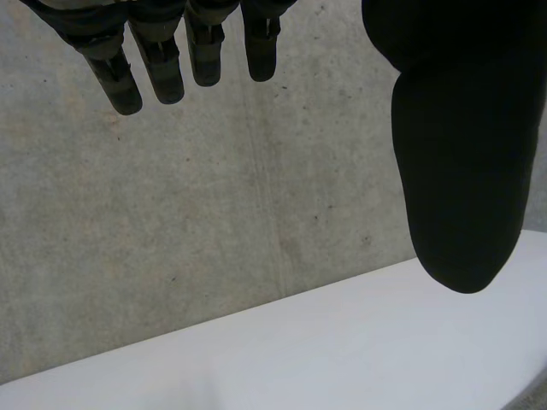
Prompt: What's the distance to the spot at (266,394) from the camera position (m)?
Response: approx. 0.446 m

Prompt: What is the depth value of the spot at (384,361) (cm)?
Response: approx. 47.2 cm

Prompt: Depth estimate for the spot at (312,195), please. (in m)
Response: approx. 0.709 m

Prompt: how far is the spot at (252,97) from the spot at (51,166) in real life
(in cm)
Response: approx. 37.4 cm

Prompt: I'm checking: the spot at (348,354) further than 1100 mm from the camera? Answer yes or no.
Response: no

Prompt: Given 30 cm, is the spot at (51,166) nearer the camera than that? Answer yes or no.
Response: no

